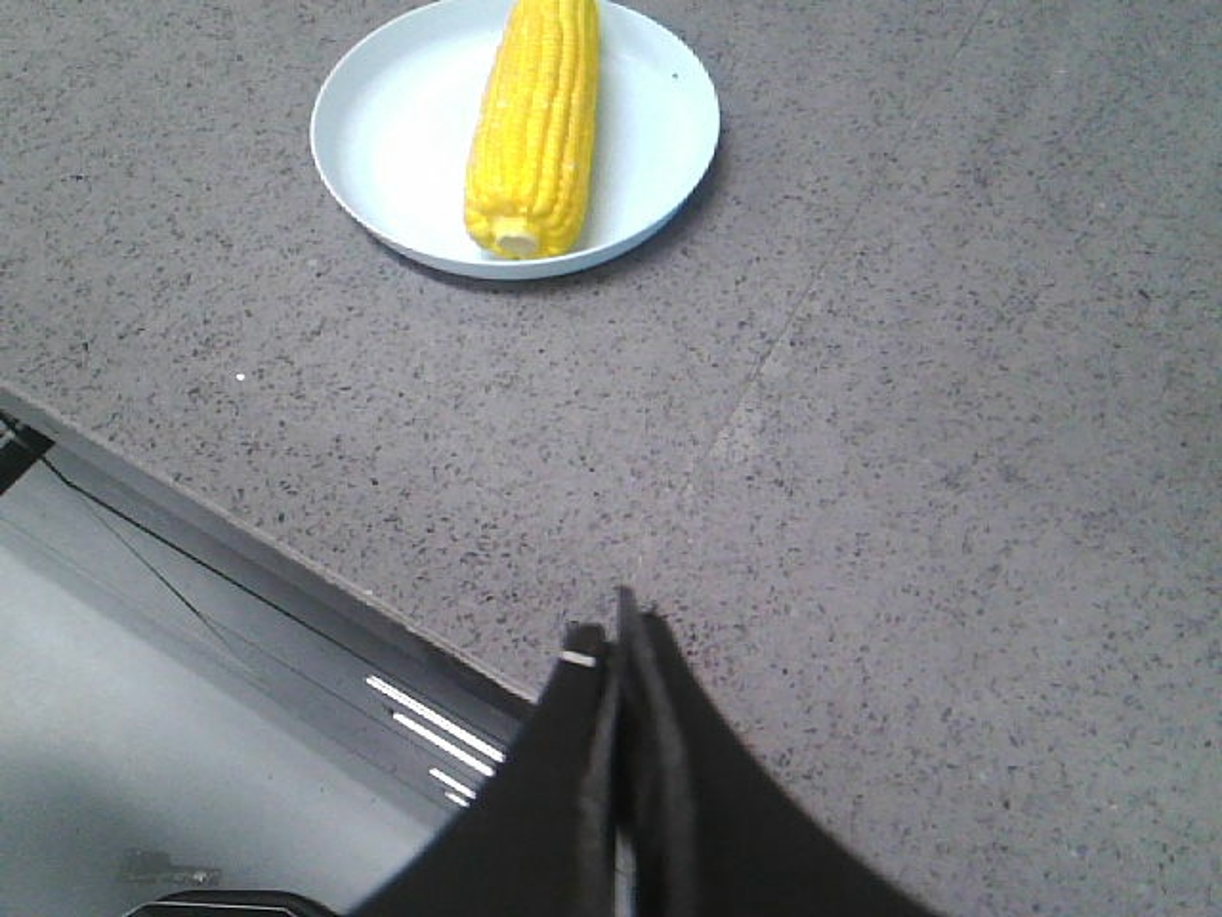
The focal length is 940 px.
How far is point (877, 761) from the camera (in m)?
0.30
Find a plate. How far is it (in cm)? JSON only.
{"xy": [396, 106], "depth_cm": 45.5}
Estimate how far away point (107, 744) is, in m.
0.97
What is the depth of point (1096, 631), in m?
0.32
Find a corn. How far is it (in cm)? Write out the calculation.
Position in the image: (531, 148)
Edge pixels: (479, 121), (593, 133)
Apparent size = sqrt((593 - 479)**2 + (133 - 121)**2) = 115 px
Real size ~ 4.8 cm
Distance from the camera = focal length * real size / apparent size = 940 * 4.8 / 115 = 39.2 cm
